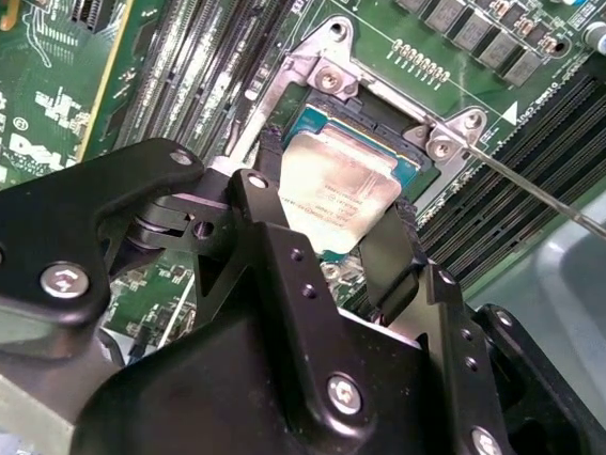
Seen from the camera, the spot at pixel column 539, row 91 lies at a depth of 5.5 in.
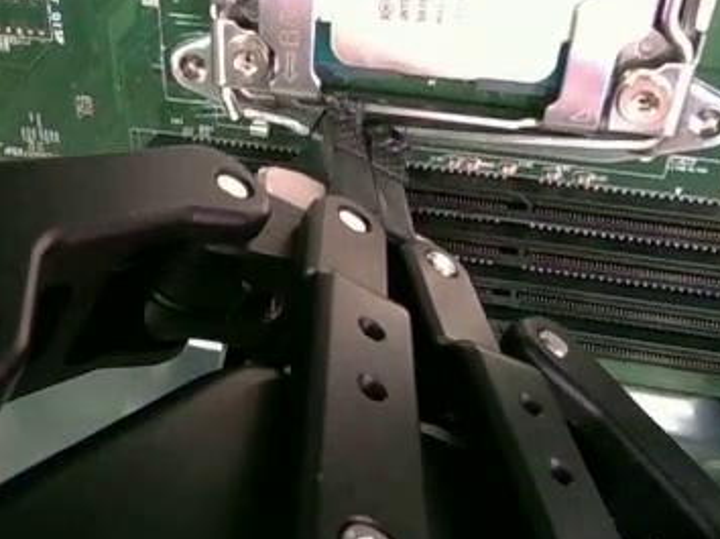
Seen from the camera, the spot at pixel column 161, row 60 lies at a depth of 6.1 in.
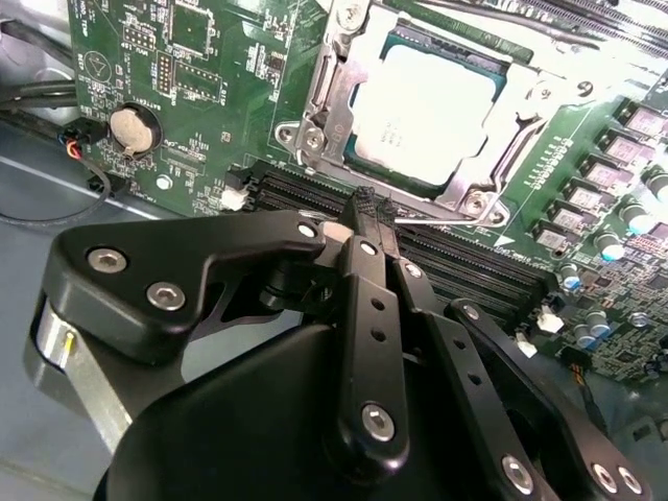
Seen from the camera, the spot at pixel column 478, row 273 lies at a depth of 7.4 in.
